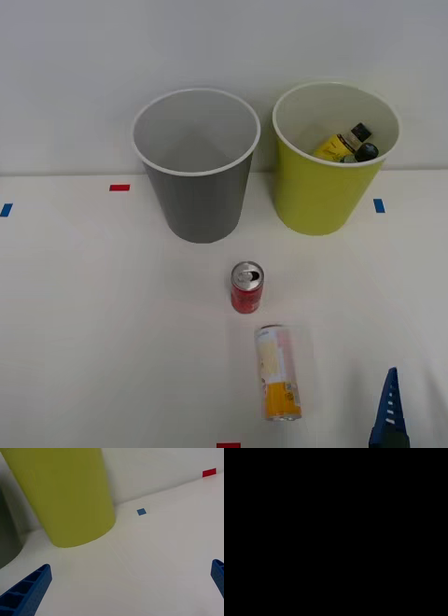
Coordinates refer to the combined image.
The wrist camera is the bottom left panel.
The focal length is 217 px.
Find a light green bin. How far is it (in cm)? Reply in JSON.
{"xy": [63, 483], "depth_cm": 39.6}
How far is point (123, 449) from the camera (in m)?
0.573
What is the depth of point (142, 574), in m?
0.319
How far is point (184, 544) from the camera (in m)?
0.360
